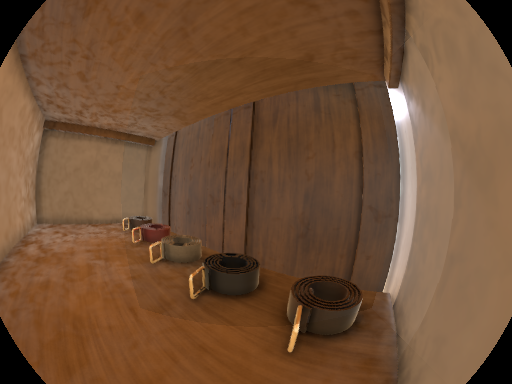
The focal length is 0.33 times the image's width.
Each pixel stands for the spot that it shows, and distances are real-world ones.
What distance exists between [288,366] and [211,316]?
0.335 feet

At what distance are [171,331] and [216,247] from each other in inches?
13.08

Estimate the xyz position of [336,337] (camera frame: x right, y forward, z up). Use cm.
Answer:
(8.2, 11.6, -14.8)

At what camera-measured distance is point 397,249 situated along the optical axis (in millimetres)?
208

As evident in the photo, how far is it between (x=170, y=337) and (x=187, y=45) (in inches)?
13.60

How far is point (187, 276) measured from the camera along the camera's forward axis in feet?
0.794

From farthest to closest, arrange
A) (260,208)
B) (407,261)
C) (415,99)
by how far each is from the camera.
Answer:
(260,208)
(407,261)
(415,99)

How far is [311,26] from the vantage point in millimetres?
126

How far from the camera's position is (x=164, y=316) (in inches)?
5.34

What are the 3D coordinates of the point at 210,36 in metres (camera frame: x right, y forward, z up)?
(-0.058, 0.151, 0.200)

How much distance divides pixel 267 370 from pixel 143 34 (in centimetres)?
38.4

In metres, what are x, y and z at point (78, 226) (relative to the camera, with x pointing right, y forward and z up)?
(-0.580, 0.335, -0.113)

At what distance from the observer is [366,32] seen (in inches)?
4.27

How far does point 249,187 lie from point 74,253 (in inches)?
16.93

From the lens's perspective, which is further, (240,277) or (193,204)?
(193,204)

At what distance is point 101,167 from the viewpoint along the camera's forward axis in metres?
0.432

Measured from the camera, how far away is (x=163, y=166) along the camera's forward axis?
66.2 centimetres

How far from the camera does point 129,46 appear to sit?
0.430 feet

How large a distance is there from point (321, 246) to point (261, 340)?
0.217 meters

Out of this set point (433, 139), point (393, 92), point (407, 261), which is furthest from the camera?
point (393, 92)

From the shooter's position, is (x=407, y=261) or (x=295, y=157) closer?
(x=407, y=261)

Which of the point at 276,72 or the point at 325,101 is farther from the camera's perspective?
the point at 325,101

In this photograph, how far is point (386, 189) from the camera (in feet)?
0.751
